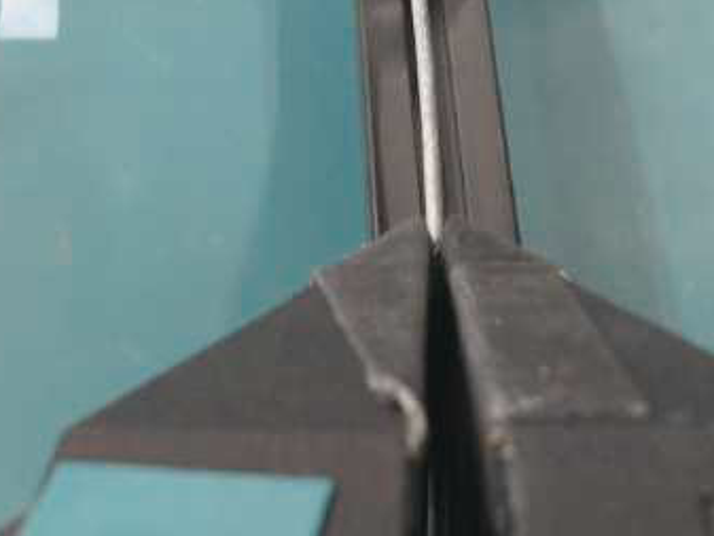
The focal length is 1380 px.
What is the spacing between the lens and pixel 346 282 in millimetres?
120

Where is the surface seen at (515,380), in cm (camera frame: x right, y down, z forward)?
(1.1, 0.8, 9.4)

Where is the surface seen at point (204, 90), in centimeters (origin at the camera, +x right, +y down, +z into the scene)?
(-2.7, -3.2, 24.4)

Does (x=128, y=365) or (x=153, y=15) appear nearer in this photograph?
(x=128, y=365)

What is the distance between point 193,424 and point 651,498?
28 millimetres

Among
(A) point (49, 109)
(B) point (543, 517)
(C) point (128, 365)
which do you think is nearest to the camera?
(B) point (543, 517)

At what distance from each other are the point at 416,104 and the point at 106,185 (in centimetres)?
6.3

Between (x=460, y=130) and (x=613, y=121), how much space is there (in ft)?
0.194

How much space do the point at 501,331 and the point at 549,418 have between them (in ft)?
0.063

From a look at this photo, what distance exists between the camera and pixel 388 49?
20.2cm

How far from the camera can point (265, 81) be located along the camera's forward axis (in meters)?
0.246

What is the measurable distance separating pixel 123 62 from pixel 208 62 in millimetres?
15

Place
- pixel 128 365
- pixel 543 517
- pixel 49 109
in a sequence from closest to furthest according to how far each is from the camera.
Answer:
pixel 543 517 < pixel 128 365 < pixel 49 109

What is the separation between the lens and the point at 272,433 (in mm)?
83

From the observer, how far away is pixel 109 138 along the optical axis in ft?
0.781

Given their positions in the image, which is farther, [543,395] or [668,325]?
[668,325]

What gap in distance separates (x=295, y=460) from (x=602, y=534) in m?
0.018

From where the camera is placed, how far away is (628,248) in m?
0.229

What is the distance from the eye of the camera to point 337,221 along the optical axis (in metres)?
0.230

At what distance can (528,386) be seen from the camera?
0.092 meters

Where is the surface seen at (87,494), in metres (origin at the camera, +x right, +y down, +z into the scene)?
(-0.015, 0.013, 0.078)

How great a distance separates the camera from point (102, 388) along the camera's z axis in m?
0.213

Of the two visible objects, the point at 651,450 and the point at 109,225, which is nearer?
the point at 651,450
